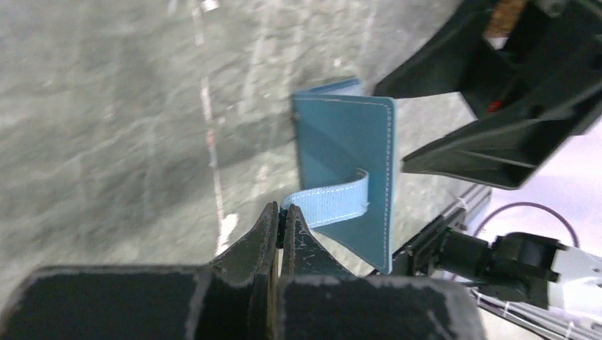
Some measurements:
Judging by eye, the surface at (259, 25) is 19.1cm from the camera.
Looking through the camera, the surface at (126, 150) is about 15.1cm away.
The camera sees the surface at (0, 275) at a depth of 12.5cm.
The surface at (533, 250) has a depth from the camera of 40.0cm.
In the real scene, the surface at (0, 275) and the surface at (213, 117) are separated by 11.5cm, point to point.
The surface at (524, 223) sits 66.9cm from the camera.
Comparing how far the surface at (21, 175) and the surface at (213, 117) are from the camera, the farther is the surface at (213, 117).
